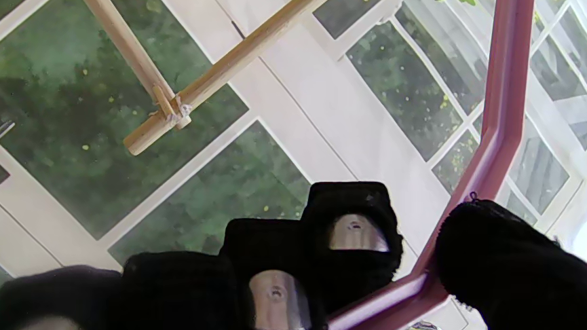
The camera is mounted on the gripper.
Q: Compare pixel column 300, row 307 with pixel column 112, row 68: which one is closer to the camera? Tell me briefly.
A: Pixel column 300, row 307 sits closer.
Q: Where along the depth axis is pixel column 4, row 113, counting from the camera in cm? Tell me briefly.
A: Somewhere near 33.4 cm.
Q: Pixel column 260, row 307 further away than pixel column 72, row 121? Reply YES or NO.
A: NO
